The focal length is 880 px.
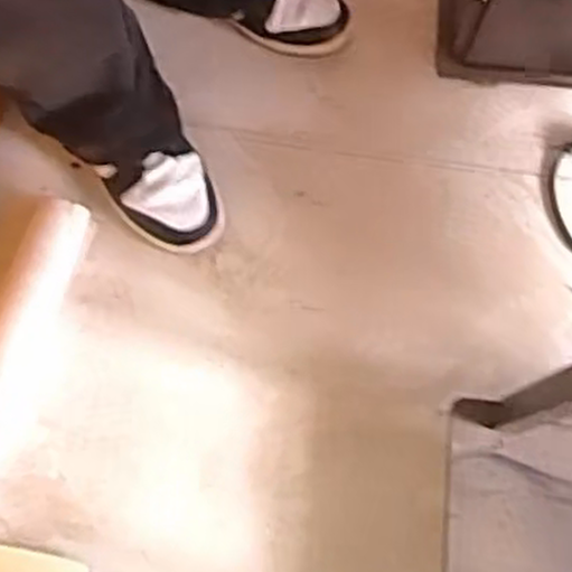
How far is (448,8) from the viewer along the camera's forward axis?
0.957m

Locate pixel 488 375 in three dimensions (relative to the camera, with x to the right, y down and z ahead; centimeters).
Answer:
(20.2, 8.6, 91.5)

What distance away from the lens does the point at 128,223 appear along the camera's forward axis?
3.047 feet

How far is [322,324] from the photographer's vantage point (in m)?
0.938

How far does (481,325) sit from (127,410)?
37.2 centimetres

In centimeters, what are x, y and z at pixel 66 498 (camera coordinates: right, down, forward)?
(-21.3, 20.3, 88.0)

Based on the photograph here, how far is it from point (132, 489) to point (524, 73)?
1.897ft

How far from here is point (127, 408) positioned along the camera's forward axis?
0.913 metres

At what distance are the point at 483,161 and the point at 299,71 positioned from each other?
23.6 centimetres

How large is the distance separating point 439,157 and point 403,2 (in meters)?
0.212

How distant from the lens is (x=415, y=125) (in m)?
1.001

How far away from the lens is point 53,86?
78.2cm

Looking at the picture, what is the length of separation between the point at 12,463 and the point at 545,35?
0.685 metres

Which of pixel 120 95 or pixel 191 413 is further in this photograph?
pixel 191 413

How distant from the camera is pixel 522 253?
94.2cm

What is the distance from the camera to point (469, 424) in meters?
0.816

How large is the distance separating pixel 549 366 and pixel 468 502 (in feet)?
0.614

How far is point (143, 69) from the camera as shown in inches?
34.40

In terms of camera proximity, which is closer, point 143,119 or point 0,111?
point 143,119

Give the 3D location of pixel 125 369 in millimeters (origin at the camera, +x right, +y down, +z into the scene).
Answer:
(-166, 84, 923)

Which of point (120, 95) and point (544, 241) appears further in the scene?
point (544, 241)
